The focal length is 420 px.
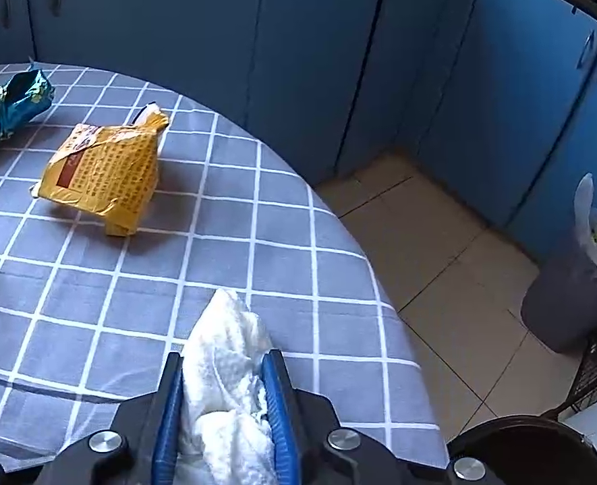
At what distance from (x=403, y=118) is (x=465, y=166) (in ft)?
0.83

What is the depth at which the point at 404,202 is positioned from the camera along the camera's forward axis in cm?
124.8

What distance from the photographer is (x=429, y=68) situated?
1.18 meters

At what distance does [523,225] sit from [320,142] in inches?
27.20

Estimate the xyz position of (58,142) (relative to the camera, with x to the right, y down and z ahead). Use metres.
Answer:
(-0.135, -0.059, 0.205)

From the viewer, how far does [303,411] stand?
0.285ft

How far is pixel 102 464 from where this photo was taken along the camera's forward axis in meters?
0.06

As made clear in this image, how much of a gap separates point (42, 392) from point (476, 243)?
1.26 m

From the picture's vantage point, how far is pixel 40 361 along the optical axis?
0.403 ft

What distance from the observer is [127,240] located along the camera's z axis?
0.17 m

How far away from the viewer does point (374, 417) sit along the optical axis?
0.14 metres

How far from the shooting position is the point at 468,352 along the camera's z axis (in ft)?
3.04

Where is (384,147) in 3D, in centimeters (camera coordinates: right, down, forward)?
(29.0, -31.0, 132.9)

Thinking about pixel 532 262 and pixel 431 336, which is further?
pixel 532 262

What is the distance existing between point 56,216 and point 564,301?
3.612 feet

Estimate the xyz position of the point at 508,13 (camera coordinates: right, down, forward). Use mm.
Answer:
(601, -615, 906)

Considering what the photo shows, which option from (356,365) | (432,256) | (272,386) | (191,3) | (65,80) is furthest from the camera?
(432,256)

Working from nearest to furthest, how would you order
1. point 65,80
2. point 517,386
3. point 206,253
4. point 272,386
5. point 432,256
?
point 272,386
point 206,253
point 65,80
point 517,386
point 432,256

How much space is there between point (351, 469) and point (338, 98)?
0.99 m

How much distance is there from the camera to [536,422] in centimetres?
22.0

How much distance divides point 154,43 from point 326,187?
29.44 inches

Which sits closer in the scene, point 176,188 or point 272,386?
point 272,386

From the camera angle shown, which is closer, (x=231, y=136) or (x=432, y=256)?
(x=231, y=136)
